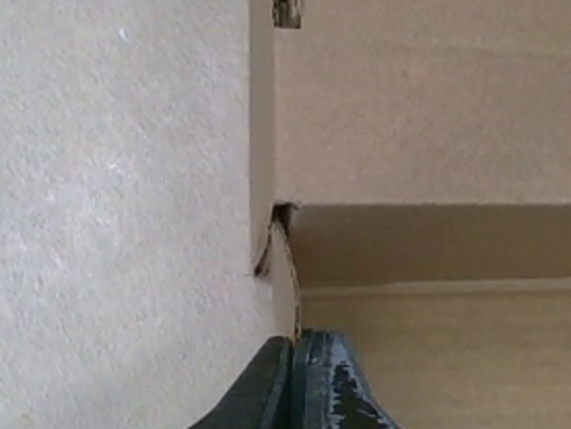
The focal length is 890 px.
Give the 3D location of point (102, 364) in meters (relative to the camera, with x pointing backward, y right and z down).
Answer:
(-0.177, -0.036, 0.029)

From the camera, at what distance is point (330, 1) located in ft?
0.49

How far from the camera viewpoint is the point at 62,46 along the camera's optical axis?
19.8cm

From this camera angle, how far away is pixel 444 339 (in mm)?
175

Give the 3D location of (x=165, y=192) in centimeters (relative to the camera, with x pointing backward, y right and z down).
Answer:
(-18.9, -2.5, -0.5)

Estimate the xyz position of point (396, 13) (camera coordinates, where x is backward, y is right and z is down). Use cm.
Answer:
(-14.9, 1.9, -3.4)

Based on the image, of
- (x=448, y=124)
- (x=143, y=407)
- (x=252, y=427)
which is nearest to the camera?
(x=252, y=427)

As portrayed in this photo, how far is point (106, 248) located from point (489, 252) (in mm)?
78

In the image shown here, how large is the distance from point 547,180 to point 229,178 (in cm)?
7.4

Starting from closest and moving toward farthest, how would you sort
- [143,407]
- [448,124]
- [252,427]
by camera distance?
[252,427] → [448,124] → [143,407]

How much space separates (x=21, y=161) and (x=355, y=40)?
0.265ft

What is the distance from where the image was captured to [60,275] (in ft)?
0.60

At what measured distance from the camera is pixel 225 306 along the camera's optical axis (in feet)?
0.60

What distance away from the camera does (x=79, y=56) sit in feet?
0.65

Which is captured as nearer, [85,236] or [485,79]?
[485,79]

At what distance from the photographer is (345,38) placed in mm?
146

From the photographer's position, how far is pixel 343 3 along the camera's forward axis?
14.9 centimetres

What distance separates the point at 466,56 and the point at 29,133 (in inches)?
3.75

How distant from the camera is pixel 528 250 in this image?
16.2 cm

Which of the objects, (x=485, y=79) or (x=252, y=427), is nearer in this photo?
(x=252, y=427)

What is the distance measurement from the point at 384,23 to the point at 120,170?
70 millimetres

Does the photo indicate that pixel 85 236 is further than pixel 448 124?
Yes
